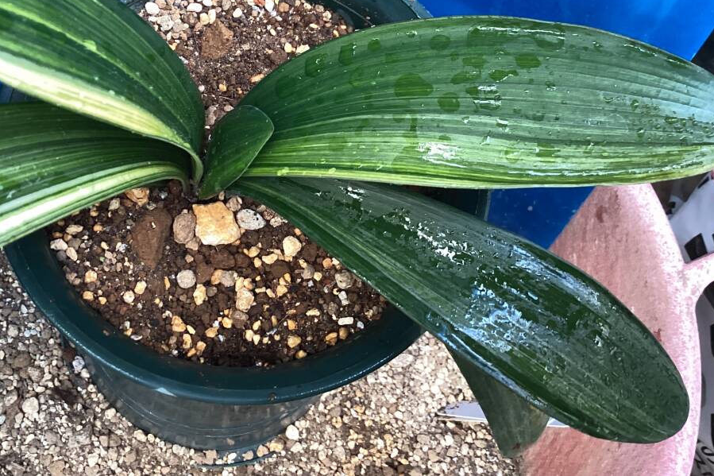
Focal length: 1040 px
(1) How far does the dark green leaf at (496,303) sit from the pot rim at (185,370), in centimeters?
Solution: around 10.3 cm
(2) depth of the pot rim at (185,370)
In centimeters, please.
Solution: around 32.4 cm
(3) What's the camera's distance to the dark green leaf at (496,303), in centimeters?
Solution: around 27.7 cm
